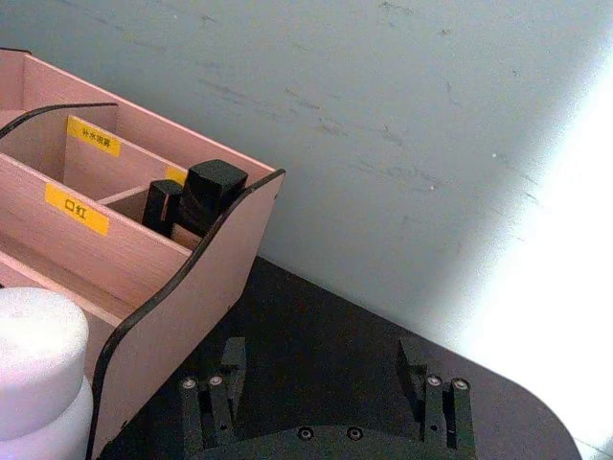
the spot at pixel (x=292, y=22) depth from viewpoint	35.9cm
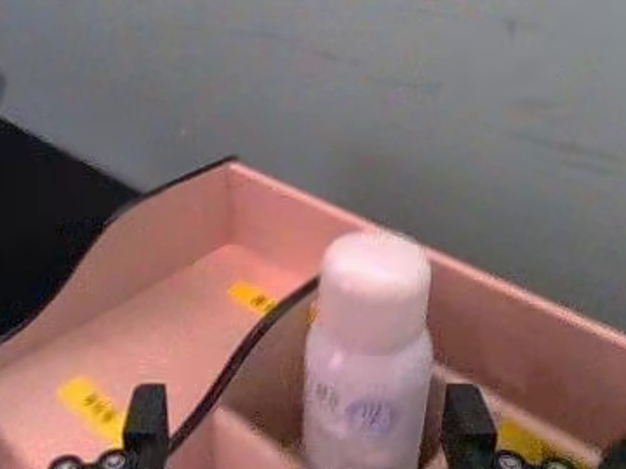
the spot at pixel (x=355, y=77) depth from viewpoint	42.5cm
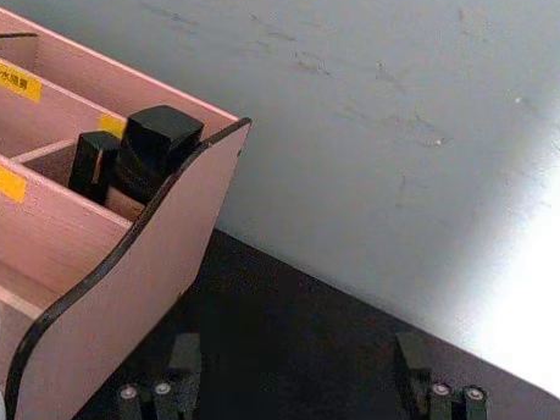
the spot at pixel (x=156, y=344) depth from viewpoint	30.7cm
